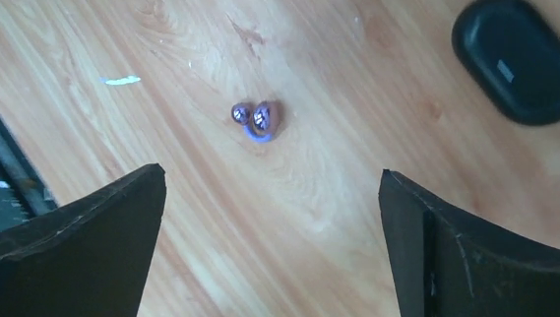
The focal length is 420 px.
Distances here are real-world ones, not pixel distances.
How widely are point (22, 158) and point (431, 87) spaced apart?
312 mm

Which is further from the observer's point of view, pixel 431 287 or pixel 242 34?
pixel 242 34

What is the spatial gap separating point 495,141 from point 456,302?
0.510 ft

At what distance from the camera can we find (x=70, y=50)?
292 mm

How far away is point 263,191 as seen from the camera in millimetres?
265

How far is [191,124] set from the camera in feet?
0.890

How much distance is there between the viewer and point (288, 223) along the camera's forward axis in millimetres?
264

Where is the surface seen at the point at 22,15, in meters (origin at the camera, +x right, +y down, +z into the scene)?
(-0.187, -0.104, 0.300)

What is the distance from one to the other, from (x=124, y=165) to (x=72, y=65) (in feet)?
0.262

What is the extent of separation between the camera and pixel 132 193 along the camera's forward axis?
12.1 cm

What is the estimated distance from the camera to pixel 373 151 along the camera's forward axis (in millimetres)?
235

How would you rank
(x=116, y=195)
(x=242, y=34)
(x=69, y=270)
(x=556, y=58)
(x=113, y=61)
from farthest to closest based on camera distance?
1. (x=113, y=61)
2. (x=242, y=34)
3. (x=556, y=58)
4. (x=116, y=195)
5. (x=69, y=270)

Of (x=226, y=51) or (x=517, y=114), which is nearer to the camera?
(x=517, y=114)

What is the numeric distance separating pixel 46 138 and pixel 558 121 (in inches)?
13.04

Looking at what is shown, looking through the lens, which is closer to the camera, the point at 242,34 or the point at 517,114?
the point at 517,114

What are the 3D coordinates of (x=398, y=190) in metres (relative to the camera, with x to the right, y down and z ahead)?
(0.034, 0.009, 0.121)

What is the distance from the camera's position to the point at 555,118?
0.185 metres

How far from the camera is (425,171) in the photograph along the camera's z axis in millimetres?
228

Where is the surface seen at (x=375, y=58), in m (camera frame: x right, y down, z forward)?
(0.051, -0.054, 0.223)

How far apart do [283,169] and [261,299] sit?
9.0 centimetres

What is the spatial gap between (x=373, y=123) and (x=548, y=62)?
0.088 metres

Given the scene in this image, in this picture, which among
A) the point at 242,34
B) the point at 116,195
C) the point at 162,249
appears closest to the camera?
the point at 116,195

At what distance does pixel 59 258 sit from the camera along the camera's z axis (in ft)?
0.275
